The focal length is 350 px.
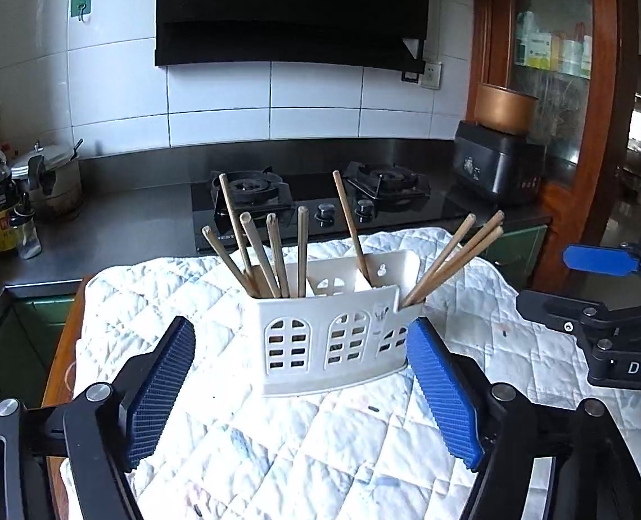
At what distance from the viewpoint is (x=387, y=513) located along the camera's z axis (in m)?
0.257

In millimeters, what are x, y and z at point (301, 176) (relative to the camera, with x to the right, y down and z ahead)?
(-62, -279, 1139)

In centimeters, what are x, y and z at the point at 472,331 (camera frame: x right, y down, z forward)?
(23.2, 11.3, 49.0)

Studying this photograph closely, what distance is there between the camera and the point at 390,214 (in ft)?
2.955

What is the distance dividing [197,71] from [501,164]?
983mm

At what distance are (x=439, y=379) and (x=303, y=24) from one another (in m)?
1.060

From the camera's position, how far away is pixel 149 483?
0.258 meters

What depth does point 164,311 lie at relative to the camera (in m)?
0.483

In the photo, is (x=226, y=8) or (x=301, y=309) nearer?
(x=301, y=309)

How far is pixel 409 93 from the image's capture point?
3.886 feet

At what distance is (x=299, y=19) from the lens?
84.6 centimetres

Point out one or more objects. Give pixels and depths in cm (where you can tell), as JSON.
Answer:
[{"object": "black appliance", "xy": [499, 165], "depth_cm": 94.8}, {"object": "quilted white cloth", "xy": [297, 457], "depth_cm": 31.2}, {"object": "black gas hob", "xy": [319, 200]}, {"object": "white plastic utensil holder", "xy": [330, 334], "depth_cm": 34.3}]

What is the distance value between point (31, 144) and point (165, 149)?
48.5 cm

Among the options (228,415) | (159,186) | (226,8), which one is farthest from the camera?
(159,186)

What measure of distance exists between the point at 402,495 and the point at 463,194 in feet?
3.272

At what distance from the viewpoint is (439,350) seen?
0.339ft

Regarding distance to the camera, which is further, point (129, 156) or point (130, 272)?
point (129, 156)

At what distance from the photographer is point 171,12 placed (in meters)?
0.706
